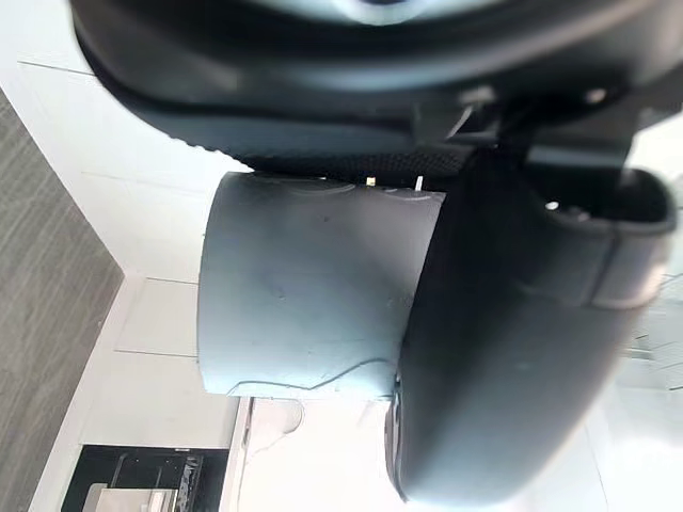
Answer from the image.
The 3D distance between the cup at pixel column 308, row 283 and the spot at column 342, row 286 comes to 0.8 cm.
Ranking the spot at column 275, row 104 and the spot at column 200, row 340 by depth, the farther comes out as the spot at column 200, row 340.
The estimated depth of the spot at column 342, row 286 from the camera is 7.9 cm.
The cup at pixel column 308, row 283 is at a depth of 7.8 cm.
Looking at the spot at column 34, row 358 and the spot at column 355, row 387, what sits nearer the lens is the spot at column 355, row 387.
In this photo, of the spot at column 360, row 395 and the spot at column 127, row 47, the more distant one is the spot at column 360, row 395.
